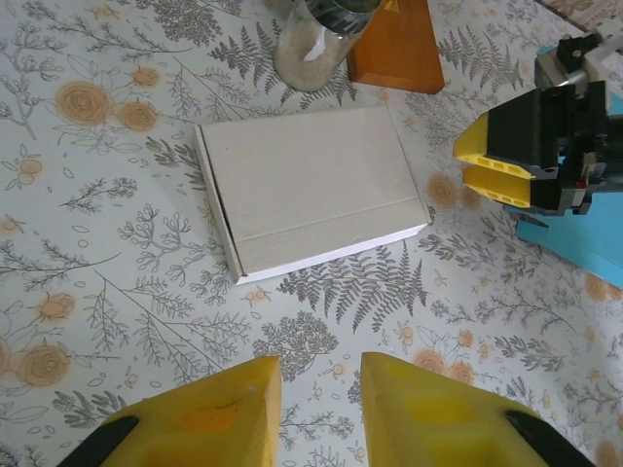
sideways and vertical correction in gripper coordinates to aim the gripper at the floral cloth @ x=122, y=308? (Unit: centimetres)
left by 14.7 centimetres / down by 10.2 centimetres
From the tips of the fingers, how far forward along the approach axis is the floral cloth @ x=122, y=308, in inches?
6.3 inches
